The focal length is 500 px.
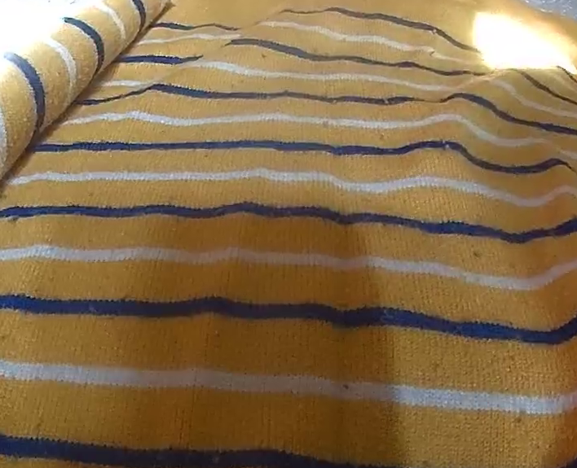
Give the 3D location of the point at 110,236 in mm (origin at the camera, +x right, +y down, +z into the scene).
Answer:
(-53, -1, 145)

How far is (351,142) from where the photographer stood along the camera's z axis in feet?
0.605

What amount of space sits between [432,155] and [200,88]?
101mm

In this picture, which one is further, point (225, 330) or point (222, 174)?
point (222, 174)

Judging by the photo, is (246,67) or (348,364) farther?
(246,67)

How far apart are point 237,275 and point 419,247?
5.4 centimetres

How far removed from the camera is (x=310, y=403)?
10.8 centimetres

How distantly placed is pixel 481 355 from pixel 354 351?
0.033 m

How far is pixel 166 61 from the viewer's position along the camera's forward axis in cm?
23.5

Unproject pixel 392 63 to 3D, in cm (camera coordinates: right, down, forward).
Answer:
(5.2, -8.6, 23.5)

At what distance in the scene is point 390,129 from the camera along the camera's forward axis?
0.193 metres

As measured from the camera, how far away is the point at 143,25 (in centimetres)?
25.7

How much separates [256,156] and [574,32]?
0.987 feet

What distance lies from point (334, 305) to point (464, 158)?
0.291ft

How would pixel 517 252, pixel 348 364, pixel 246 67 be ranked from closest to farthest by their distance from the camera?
pixel 348 364, pixel 517 252, pixel 246 67

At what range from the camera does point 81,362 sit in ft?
0.365

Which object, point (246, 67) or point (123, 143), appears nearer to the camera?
point (123, 143)

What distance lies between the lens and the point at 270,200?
0.159 metres

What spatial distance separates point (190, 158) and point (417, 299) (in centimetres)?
9.4

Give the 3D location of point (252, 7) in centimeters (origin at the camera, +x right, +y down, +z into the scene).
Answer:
(-1.7, -14.2, 28.9)

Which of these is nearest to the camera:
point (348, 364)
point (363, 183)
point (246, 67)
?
point (348, 364)

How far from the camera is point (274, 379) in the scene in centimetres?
11.1

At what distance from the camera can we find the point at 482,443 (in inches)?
4.08
